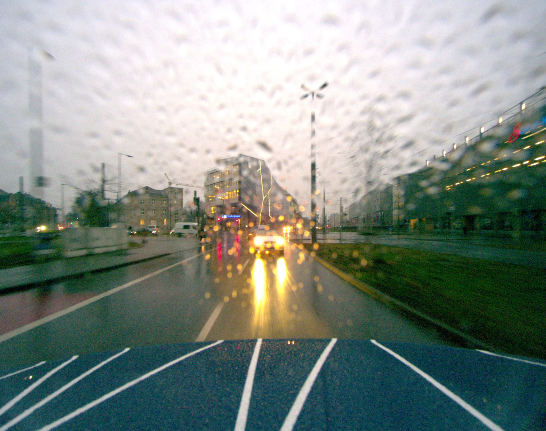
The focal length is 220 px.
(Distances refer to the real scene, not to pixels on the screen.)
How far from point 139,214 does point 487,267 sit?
270 ft

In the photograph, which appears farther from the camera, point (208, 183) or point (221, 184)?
point (208, 183)

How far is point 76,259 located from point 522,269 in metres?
18.9

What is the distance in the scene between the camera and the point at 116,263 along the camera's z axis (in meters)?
9.26

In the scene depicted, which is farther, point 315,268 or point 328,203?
point 328,203

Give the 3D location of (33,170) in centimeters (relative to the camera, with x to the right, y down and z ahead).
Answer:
(-982, -181, 854)

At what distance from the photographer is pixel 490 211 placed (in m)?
52.8

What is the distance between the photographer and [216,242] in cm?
2349

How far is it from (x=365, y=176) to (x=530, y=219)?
1702 inches

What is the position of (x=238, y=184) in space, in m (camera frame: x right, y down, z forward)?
(-10.24, -8.62, 63.22)

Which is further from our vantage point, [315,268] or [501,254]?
[501,254]

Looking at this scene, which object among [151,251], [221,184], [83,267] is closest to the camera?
[83,267]

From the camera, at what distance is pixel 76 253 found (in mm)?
9954

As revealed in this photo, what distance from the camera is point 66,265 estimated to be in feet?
27.8

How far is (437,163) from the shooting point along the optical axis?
75.6 m

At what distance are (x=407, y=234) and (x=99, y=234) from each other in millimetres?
48143

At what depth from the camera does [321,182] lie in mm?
55747

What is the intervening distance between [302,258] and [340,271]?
4.02 meters

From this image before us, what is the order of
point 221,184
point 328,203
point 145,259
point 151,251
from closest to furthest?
point 145,259
point 151,251
point 328,203
point 221,184

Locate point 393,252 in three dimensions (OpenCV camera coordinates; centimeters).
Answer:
(779, 246, 1483)

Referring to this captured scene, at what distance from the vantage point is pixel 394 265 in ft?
30.1

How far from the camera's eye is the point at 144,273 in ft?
26.1

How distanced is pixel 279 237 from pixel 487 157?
67420mm
